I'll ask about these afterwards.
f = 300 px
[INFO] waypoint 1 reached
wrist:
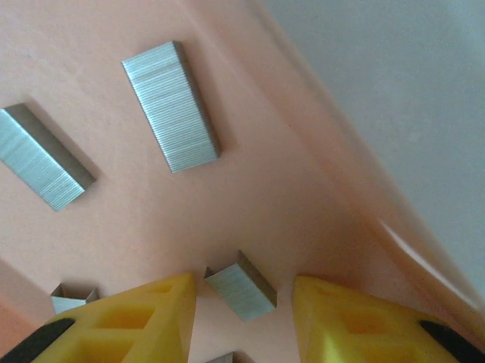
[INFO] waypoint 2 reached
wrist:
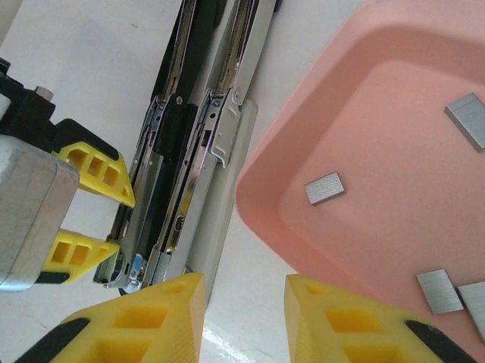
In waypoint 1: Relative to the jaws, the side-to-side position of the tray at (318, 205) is 1.9 cm to the right.
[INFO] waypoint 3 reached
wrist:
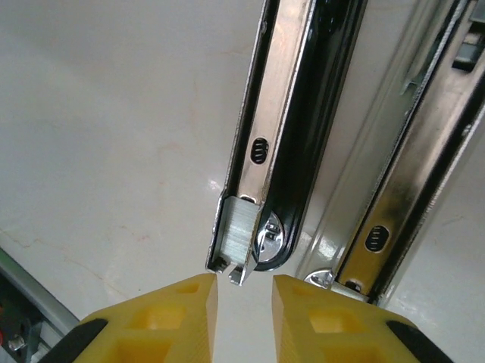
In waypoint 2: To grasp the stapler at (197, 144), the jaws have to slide left.
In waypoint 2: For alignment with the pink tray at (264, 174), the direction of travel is right.
